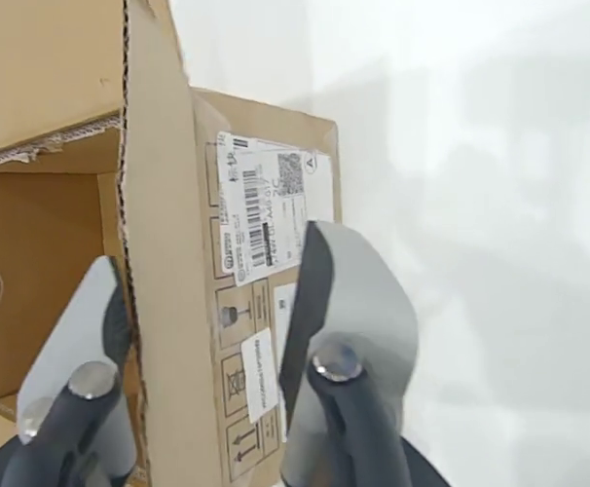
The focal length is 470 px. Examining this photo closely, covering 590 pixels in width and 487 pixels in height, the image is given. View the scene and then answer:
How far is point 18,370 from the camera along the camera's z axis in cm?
40.6

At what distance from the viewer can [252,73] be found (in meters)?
0.395

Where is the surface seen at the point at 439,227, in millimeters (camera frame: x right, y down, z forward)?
(96, -7, 336)

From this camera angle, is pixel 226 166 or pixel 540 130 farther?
pixel 540 130

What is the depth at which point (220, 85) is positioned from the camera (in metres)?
0.415

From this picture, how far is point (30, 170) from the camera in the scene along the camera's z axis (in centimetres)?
39.4

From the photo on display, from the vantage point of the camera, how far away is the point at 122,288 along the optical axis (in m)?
0.108

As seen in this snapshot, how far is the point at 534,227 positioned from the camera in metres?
0.307

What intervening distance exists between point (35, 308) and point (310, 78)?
0.325 m

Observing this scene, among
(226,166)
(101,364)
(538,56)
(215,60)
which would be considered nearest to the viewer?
(101,364)

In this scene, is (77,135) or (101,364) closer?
(101,364)

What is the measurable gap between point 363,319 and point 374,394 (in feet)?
0.055

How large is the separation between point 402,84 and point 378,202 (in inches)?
3.31

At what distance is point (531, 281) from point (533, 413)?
0.277 feet

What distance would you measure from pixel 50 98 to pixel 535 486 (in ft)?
1.315

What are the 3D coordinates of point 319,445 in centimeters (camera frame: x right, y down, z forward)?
(0.4, 3.6, 8.3)

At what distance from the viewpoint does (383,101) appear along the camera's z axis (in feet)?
1.121

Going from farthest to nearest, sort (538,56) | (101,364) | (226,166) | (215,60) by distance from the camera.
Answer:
(215,60) > (538,56) > (226,166) > (101,364)

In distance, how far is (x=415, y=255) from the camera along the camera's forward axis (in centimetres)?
34.7

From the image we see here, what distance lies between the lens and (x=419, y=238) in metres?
0.344

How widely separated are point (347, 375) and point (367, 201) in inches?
11.17

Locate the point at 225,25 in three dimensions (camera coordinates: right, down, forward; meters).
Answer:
(-0.062, -0.186, 0.401)

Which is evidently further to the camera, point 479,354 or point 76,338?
point 479,354
